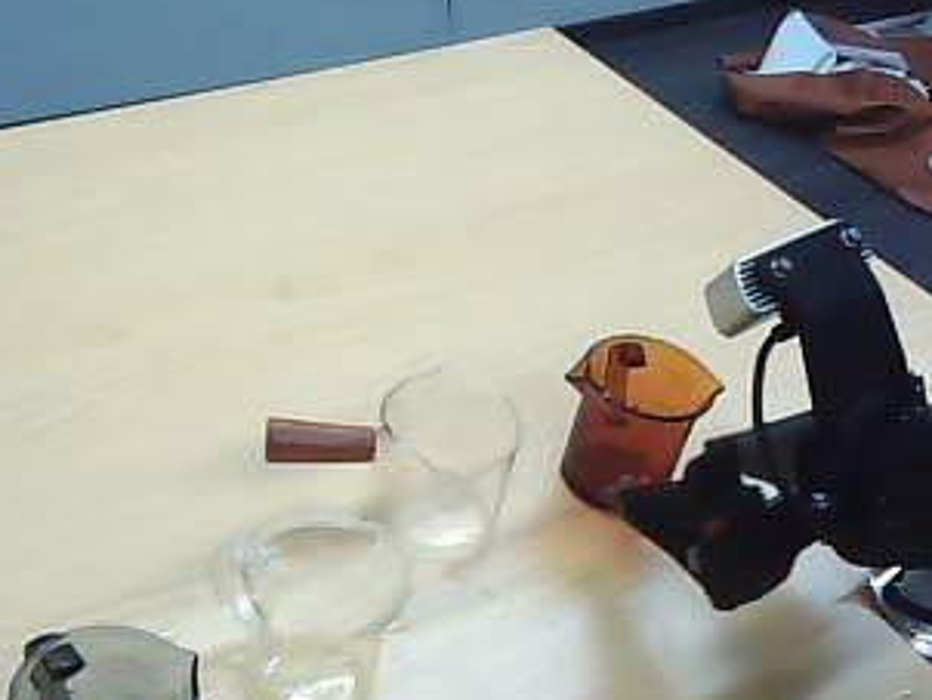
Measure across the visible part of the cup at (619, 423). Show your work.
Actual size ≈ 8.0 cm
Endpoints: (578, 495), (666, 343)
Size in pixels = √((666 - 578)² + (495 - 343)²) = 176 px
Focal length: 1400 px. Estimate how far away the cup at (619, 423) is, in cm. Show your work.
Distance = focal length · actual size / size in pixels = 1400 · 8.0 / 176 = 63.6 cm
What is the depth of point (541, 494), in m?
0.636
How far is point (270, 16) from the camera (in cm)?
234.8
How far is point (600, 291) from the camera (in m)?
0.767
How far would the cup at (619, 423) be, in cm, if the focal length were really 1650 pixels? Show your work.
Distance = focal length · actual size / size in pixels = 1650 · 8.0 / 176 = 75.0 cm
